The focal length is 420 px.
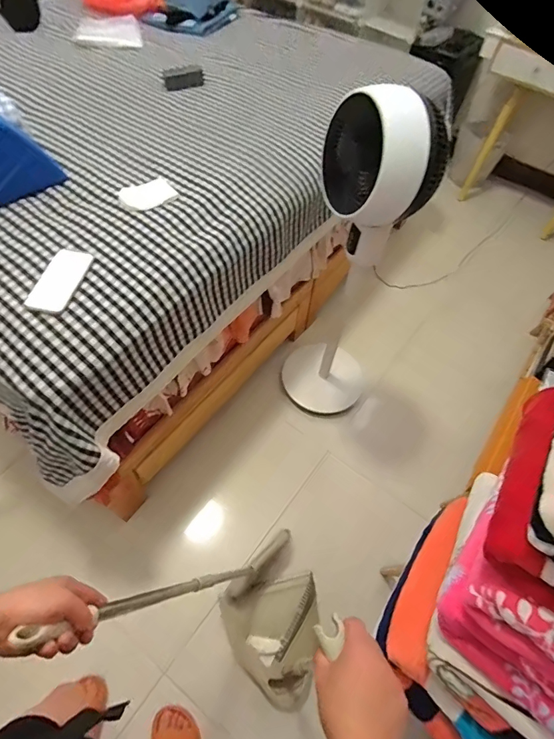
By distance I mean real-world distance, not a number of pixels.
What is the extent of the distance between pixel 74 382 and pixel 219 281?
1.362 feet

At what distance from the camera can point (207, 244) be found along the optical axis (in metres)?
1.003

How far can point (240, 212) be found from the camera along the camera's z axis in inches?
41.93

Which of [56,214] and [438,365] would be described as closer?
[56,214]

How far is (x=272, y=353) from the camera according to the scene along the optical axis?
1628 mm

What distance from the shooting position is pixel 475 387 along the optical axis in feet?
6.074

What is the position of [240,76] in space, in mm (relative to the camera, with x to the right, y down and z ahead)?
(-129, -1026, 1476)

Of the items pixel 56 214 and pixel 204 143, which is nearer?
pixel 56 214

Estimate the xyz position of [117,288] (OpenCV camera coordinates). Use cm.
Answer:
(-33.7, -17.2, 89.3)

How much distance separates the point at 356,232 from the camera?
41.47 inches

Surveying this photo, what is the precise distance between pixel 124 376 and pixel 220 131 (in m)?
0.871

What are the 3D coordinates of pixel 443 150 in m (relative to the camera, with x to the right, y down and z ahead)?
(0.331, -0.435, 0.839)

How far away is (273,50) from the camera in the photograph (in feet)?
6.120

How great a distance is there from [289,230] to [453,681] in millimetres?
1062

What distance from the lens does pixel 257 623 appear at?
3.870 feet

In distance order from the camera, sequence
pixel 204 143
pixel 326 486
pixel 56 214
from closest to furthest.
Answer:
1. pixel 56 214
2. pixel 204 143
3. pixel 326 486

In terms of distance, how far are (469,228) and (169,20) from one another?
1866 millimetres

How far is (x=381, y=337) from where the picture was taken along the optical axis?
181.7cm

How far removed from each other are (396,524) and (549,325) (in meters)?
1.118

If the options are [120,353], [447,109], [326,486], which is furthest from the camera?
[447,109]

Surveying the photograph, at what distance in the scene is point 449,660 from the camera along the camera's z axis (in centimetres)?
60.0

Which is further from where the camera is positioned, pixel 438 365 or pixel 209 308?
pixel 438 365

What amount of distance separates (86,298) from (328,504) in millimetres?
979
